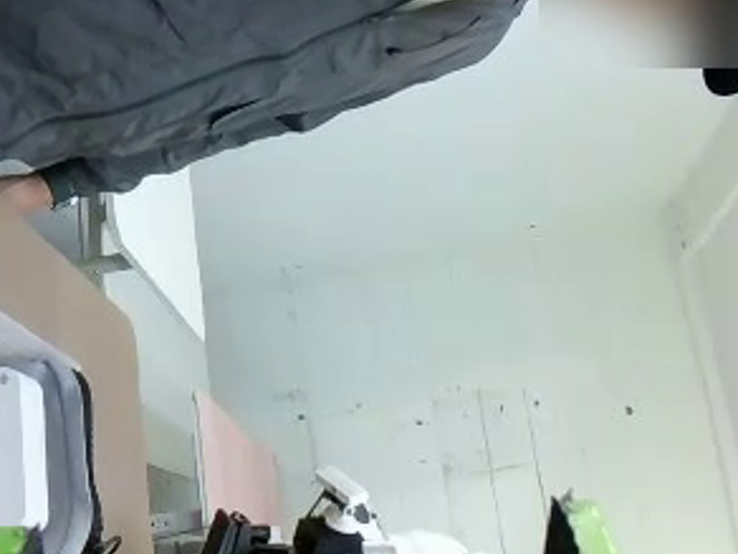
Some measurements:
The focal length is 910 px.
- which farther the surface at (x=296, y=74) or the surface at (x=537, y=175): the surface at (x=537, y=175)
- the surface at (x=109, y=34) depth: 75.5 centimetres
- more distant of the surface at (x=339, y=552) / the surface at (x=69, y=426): the surface at (x=339, y=552)
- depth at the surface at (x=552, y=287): 398.1 centimetres
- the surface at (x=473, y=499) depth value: 361.5 centimetres
